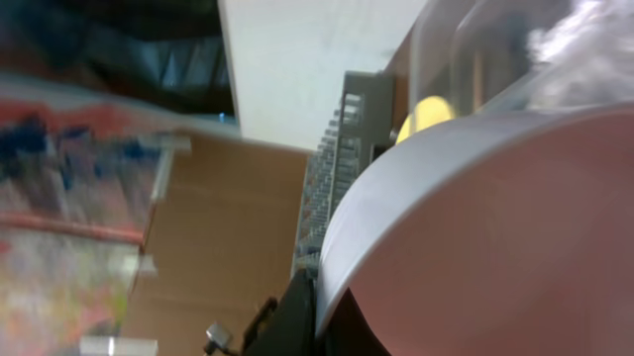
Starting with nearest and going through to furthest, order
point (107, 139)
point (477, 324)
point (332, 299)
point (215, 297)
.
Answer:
point (332, 299) → point (477, 324) → point (215, 297) → point (107, 139)

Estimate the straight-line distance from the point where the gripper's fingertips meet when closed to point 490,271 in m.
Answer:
0.084

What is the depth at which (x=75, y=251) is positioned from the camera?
1051 mm

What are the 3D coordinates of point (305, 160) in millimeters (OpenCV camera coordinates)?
(-33, -61, 1233)

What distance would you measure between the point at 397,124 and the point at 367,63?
20.3cm

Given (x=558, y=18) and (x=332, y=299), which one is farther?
(x=558, y=18)

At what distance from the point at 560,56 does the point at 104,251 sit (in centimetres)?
125.6

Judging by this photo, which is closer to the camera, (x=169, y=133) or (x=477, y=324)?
(x=477, y=324)

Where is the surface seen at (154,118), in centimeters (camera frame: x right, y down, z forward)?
(-59.9, -21.9, 119.8)

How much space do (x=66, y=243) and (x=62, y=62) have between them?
645mm

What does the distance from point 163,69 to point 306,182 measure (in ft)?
1.942

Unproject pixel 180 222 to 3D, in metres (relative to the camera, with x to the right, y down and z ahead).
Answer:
(-0.462, 0.162, 1.112)

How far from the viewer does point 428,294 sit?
135mm

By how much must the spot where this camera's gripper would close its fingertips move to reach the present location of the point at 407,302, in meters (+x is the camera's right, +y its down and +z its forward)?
(0.039, 0.017, 0.038)

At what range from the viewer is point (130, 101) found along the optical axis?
1197 mm

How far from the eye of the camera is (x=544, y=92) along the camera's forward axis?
0.221 meters

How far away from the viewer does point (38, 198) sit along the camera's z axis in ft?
3.514

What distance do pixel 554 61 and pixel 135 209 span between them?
3.943 feet

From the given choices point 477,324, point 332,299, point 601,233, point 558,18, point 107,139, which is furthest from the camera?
point 107,139

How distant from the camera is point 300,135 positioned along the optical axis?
44.27 inches

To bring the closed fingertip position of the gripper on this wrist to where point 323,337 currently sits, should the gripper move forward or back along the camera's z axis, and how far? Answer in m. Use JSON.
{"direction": "back", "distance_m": 0.031}

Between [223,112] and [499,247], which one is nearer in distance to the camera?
[499,247]

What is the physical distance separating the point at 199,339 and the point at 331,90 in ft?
2.886

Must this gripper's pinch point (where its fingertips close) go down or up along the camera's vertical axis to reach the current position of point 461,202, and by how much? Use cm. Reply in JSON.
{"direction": "up", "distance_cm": 2.5}

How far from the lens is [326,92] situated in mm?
840

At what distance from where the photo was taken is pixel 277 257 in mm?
1131

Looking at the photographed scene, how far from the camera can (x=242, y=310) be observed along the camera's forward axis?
1070 mm
